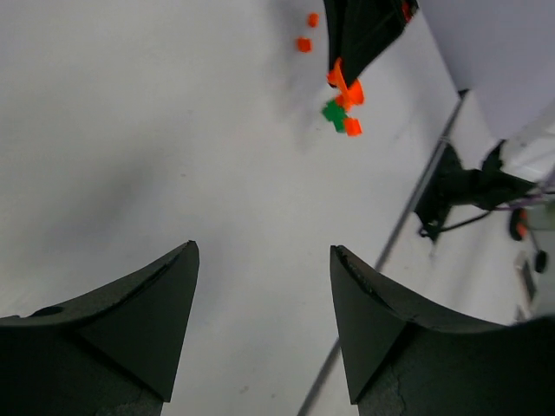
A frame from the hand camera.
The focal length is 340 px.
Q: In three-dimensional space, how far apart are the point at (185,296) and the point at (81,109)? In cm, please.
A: Straight line: 21.6 cm.
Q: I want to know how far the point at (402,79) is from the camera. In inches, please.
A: Its depth is about 23.0 in.
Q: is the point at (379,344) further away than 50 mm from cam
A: yes
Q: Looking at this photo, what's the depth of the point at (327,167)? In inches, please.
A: 17.5 in or so.
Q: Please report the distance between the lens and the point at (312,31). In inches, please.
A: Roughly 17.7 in from the viewpoint.
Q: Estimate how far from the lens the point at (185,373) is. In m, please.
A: Roughly 0.305 m from the viewpoint.
